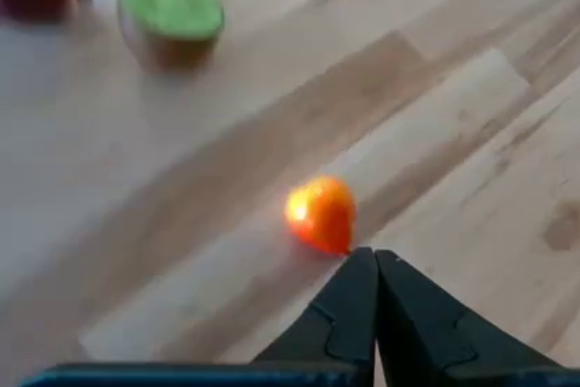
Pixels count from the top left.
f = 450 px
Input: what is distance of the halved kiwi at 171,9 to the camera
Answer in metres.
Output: about 0.206 m
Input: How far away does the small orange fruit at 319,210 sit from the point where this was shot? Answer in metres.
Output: about 0.202 m
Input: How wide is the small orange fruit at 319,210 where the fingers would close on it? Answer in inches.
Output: about 1.3 in
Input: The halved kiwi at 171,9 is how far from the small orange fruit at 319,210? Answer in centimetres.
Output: about 11.5 cm
